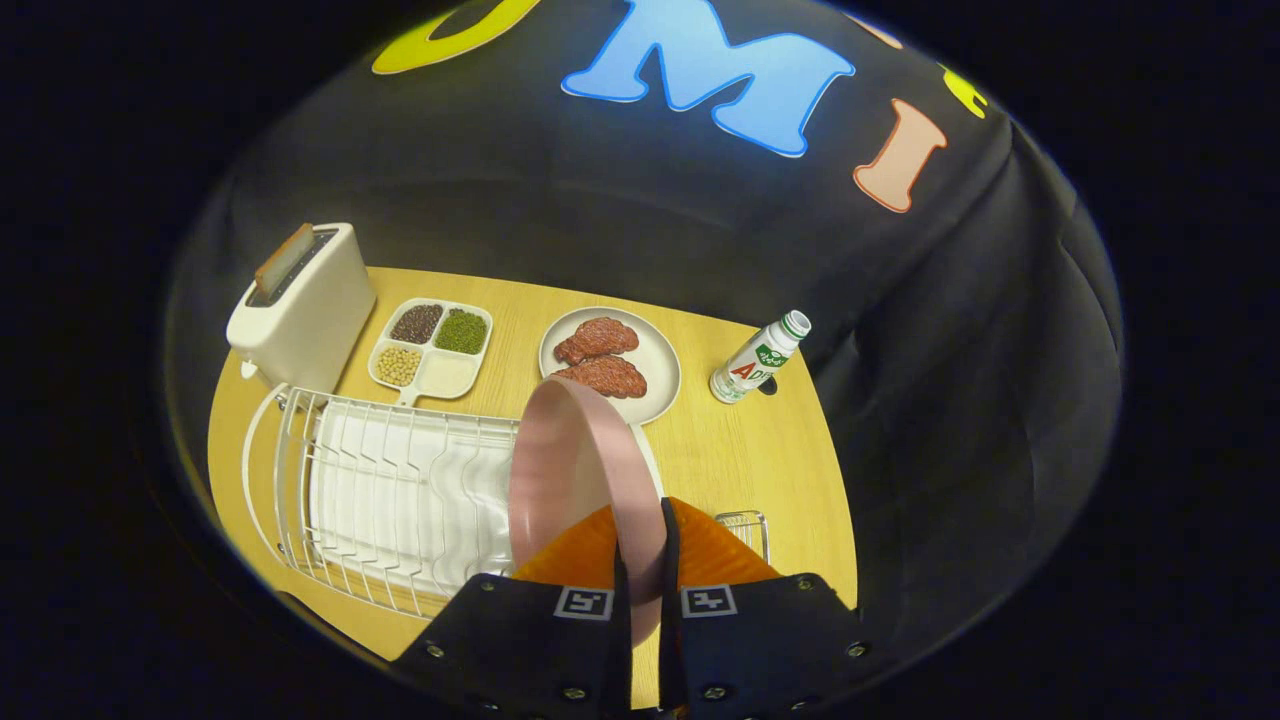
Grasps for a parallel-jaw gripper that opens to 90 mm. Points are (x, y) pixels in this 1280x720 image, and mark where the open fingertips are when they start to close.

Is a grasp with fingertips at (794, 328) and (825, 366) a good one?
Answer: No

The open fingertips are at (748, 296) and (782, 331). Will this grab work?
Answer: No

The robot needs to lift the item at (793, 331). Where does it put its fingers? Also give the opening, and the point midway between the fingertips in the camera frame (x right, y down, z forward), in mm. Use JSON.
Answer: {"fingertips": [[778, 313], [799, 355]], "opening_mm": 81, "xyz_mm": [181, -59, 396]}

